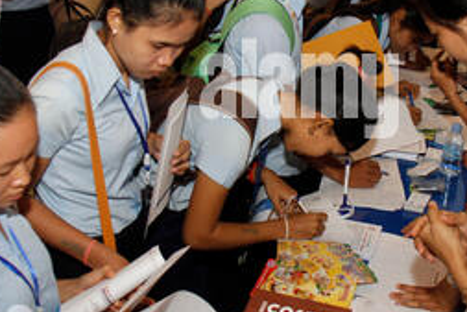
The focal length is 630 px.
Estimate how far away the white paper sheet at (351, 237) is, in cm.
205.5
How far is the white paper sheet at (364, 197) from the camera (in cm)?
235.5
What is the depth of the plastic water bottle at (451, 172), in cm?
261.9
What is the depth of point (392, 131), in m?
2.719
